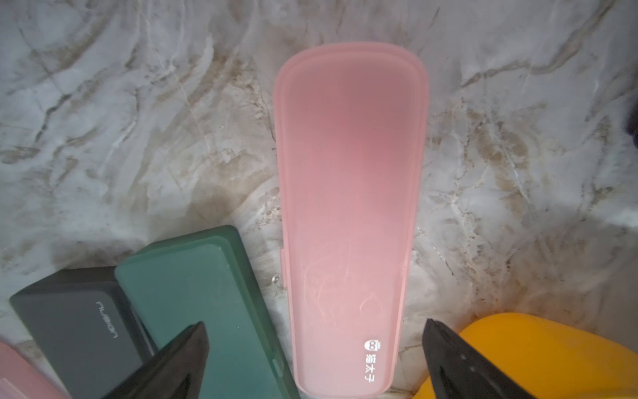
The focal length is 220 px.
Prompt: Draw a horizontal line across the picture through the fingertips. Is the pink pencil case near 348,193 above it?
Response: yes

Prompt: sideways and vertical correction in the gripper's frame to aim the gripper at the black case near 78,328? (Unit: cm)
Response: left 15.2 centimetres; down 4.1 centimetres

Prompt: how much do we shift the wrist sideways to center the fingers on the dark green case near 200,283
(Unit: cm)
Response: left 6.8 centimetres

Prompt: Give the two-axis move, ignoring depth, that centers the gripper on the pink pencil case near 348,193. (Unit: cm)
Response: right 1.8 centimetres; up 3.9 centimetres

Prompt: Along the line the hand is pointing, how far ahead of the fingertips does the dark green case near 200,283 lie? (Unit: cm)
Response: 3.6 centimetres

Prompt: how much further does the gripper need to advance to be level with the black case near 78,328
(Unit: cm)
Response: 3.3 centimetres

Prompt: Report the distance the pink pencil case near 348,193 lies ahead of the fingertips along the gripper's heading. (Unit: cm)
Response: 5.1 centimetres

